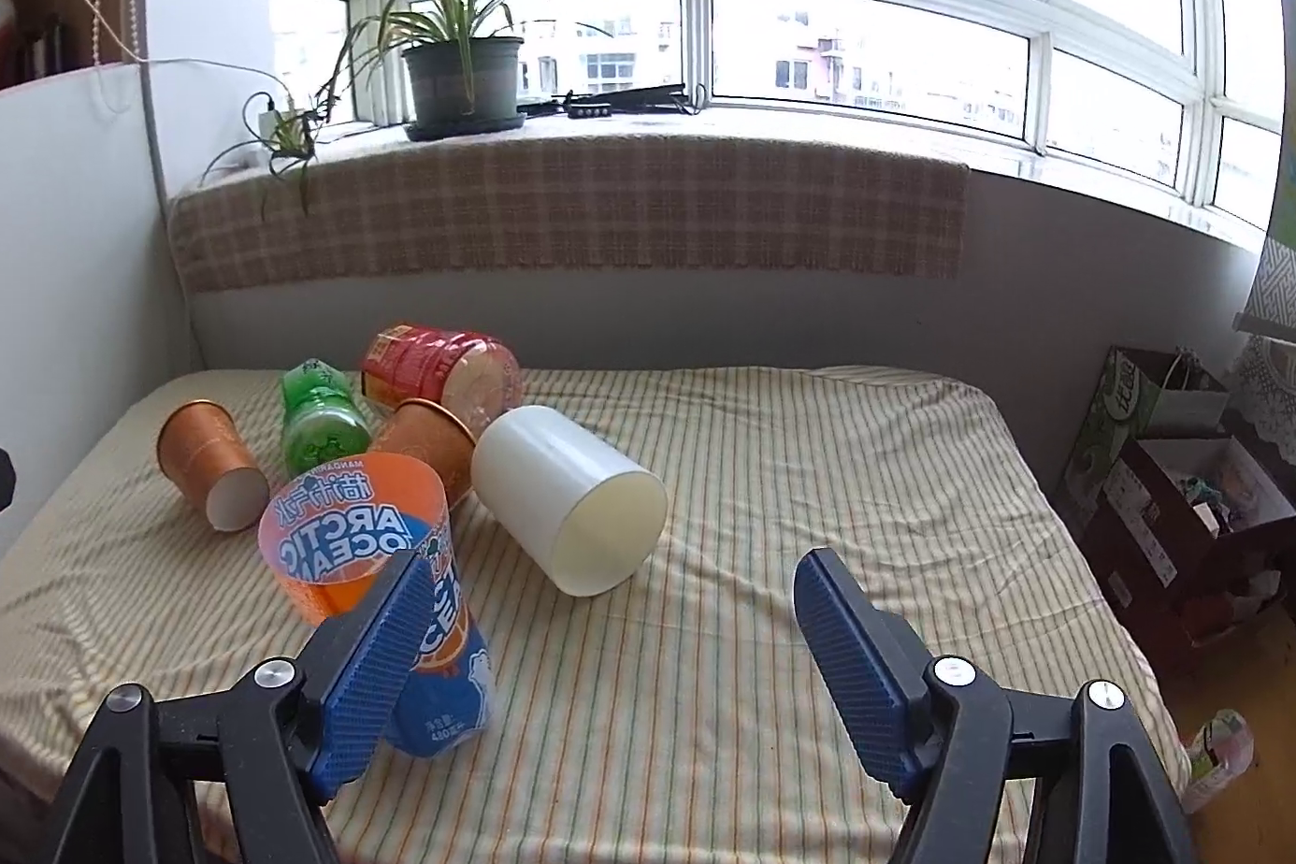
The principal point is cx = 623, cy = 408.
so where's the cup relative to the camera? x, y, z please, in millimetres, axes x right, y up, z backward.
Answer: (-21, -42, -253)
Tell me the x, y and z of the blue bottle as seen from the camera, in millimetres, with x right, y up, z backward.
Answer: (-64, -113, -187)
